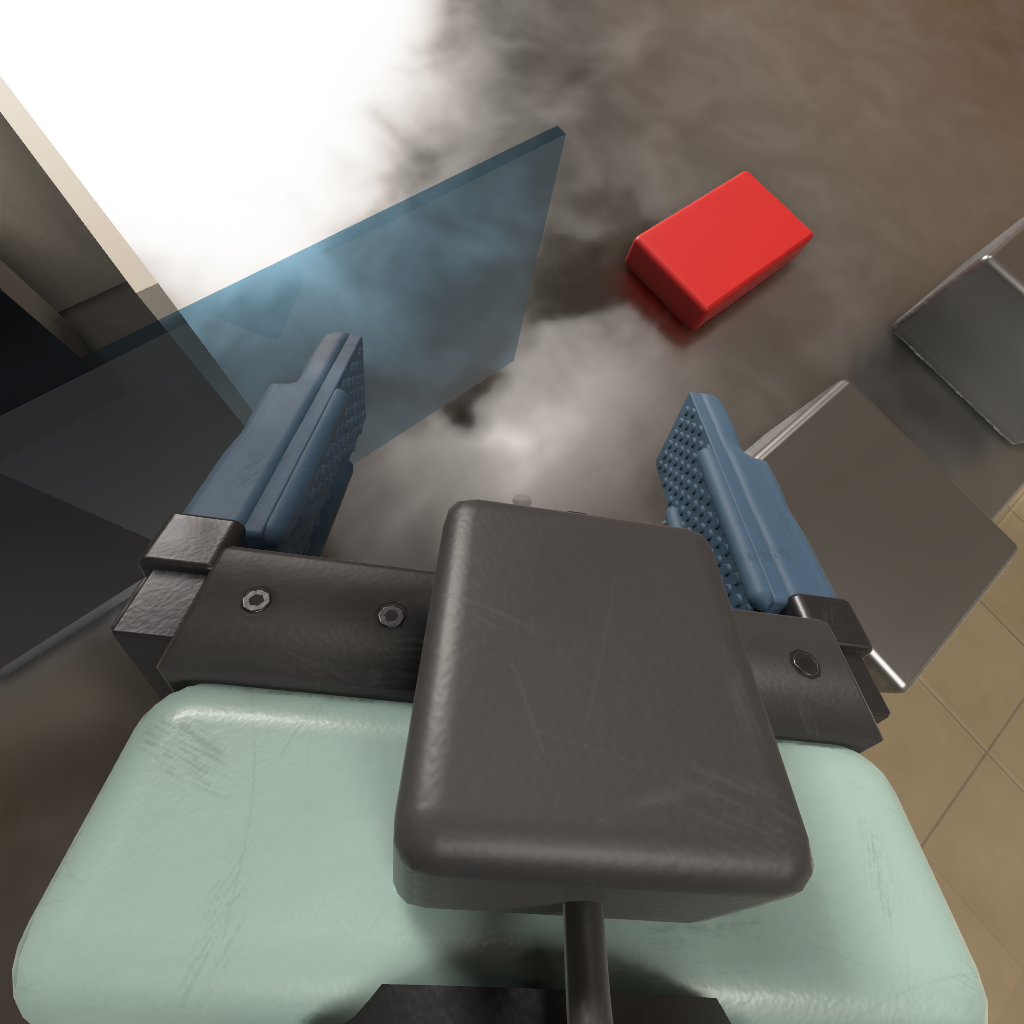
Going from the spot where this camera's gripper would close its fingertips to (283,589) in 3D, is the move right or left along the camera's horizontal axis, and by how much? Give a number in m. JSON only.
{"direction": "left", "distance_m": 0.035}

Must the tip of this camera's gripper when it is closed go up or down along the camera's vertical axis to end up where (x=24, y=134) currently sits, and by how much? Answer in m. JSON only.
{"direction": "up", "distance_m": 0.057}

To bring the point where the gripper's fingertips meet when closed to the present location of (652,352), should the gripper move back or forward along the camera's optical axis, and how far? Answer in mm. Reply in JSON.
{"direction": "forward", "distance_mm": 130}

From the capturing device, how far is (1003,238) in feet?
0.87

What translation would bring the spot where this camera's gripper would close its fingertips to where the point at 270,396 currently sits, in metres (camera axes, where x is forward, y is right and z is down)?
(-0.041, -0.057, 0.007)

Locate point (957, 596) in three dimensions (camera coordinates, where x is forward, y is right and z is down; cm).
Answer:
(19.6, 17.3, 3.3)

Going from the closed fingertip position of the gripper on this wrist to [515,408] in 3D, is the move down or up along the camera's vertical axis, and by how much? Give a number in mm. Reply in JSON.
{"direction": "up", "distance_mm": 21}

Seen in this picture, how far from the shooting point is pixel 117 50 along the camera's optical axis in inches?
11.74

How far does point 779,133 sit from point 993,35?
0.27 m

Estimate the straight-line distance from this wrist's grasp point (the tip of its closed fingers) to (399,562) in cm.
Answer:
10.9

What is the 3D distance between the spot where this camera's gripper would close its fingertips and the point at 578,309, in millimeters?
159

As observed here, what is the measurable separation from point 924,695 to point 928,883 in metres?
1.55

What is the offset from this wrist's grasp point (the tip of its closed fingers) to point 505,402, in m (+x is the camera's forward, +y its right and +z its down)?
(0.108, -0.007, -0.024)

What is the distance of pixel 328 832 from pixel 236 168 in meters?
0.35

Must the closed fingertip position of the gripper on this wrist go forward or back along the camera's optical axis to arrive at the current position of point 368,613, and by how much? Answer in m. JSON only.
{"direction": "back", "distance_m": 0.086}

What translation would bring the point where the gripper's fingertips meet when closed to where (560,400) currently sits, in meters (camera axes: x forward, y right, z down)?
(0.113, 0.022, -0.026)

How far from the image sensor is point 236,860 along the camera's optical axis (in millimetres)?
47

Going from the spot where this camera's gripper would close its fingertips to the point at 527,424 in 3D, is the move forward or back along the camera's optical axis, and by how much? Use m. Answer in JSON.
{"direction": "forward", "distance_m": 0.106}

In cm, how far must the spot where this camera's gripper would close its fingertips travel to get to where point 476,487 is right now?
9.7

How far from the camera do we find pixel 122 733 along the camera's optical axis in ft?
0.65
